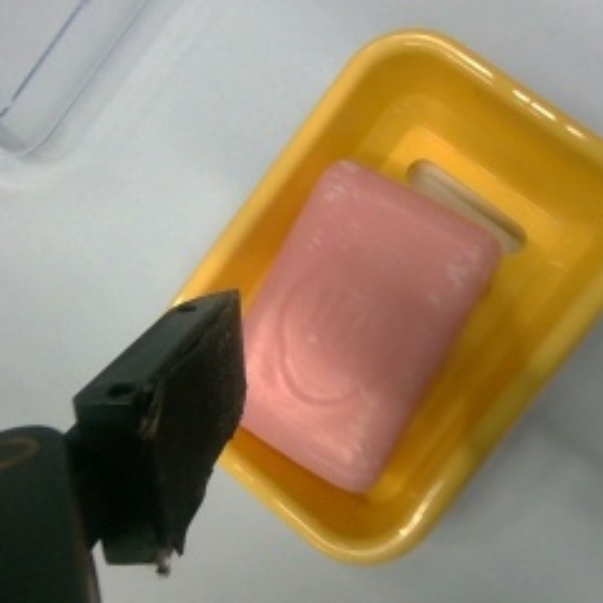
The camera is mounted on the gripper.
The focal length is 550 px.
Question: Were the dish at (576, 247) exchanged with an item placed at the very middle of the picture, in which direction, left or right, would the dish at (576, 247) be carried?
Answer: left

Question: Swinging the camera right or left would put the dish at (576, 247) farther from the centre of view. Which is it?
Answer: left

